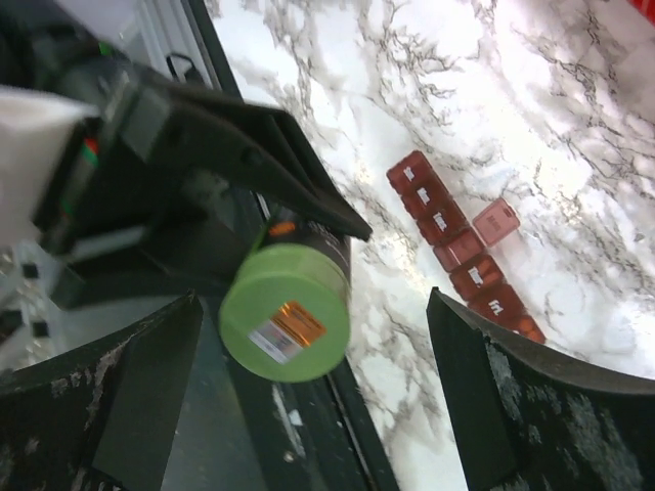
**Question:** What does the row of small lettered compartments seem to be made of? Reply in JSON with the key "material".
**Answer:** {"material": "translucent plastic"}

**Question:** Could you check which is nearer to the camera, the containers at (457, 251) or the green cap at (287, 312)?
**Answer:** the green cap

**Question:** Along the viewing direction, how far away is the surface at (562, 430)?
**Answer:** 62 mm

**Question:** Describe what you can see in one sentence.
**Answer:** A dark robotic gripper holds a bottle with a round green cap near a white marble-patterned surface, where a red-brown weekly pill organizer lies with one lid open.

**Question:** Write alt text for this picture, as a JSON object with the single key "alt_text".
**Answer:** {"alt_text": "Wrist-camera view of a black gripper holding a green-capped bottle beside a marbled surface with a red-brown pill organizer on it"}

